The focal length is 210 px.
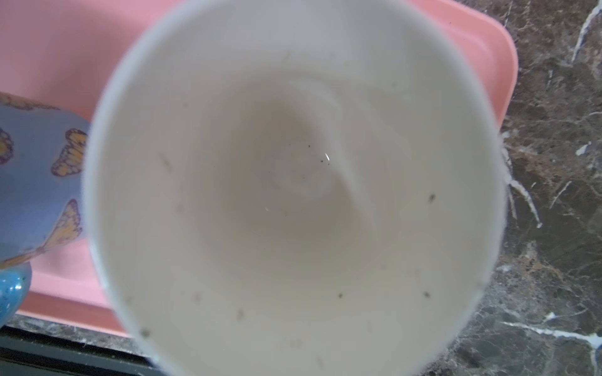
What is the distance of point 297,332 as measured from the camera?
0.199 feet

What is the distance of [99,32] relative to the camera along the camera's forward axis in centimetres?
13.7

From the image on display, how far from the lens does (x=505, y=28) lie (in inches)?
6.35

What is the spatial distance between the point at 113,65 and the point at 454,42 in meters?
0.236

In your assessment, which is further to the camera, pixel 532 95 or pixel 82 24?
pixel 532 95

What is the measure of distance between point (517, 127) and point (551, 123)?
0.030 metres

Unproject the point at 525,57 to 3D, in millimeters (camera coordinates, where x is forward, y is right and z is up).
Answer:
(165, 176, 95)

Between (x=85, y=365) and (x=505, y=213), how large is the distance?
35.6 cm

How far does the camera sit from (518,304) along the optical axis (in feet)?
0.614

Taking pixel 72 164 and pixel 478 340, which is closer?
pixel 72 164

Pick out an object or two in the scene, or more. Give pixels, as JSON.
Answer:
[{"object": "white mug", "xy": [293, 195]}]

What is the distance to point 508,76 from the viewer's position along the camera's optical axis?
0.151 metres

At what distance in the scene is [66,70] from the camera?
13.8cm

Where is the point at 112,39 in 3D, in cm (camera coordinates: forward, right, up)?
(13.8, -12.4, 9.1)

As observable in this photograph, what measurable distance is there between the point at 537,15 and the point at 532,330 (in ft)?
0.819

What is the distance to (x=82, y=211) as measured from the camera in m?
0.118

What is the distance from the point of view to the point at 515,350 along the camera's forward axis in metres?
0.192

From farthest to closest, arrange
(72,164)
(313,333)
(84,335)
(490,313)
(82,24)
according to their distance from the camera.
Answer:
1. (490,313)
2. (84,335)
3. (82,24)
4. (72,164)
5. (313,333)
